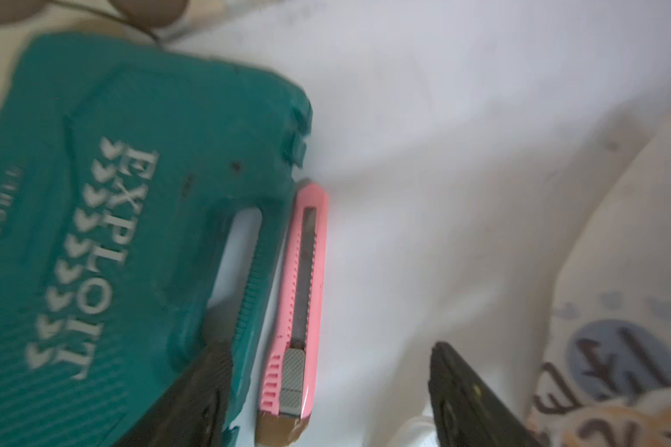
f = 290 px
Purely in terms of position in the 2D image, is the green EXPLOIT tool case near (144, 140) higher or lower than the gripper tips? Higher
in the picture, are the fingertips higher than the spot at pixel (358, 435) Yes
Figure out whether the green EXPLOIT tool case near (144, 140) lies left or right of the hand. Left
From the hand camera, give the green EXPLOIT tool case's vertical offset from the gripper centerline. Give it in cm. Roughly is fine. Up by 4 centimetres
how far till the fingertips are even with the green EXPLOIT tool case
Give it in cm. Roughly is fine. Approx. 10 centimetres
